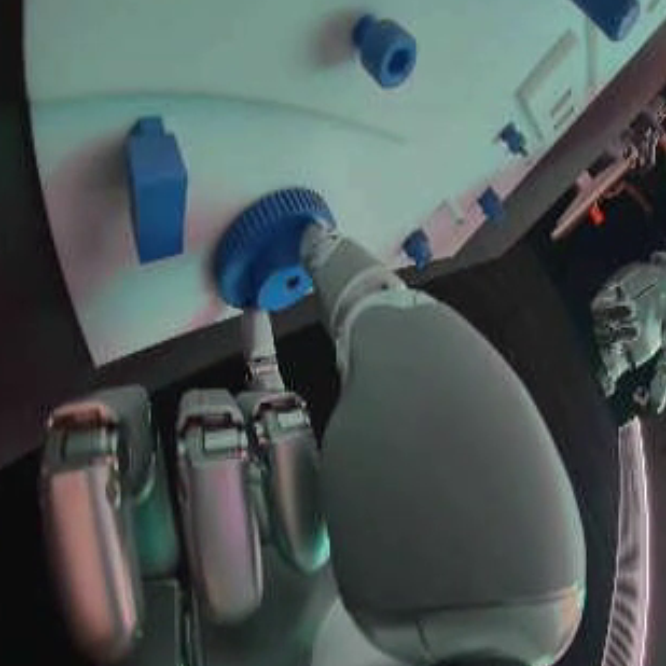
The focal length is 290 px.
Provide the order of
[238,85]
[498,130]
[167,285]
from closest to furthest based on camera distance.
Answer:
[238,85] < [167,285] < [498,130]

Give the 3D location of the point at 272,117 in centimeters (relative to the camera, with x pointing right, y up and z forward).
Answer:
(-1.9, 5.4, 8.1)

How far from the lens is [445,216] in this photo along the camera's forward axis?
0.24 metres

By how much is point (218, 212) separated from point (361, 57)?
6.5cm

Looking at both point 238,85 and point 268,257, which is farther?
point 268,257

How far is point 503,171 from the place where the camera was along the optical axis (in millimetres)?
232

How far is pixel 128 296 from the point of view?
103mm

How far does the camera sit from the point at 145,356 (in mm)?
153

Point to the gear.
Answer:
[272,248]

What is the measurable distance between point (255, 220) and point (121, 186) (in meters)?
0.05

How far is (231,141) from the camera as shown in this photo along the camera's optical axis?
0.08 metres

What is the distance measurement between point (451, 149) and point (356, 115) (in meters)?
0.10

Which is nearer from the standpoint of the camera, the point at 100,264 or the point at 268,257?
the point at 100,264

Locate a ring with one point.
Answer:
[384, 50]

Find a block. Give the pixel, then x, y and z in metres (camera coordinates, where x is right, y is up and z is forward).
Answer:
(154,184), at (-0.038, 0.026, 0.052)

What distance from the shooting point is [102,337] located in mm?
108

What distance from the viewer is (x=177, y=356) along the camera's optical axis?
177 millimetres

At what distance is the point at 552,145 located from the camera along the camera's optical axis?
24.2cm

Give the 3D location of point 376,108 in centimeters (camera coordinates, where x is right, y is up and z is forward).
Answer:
(1.6, 6.7, 9.6)
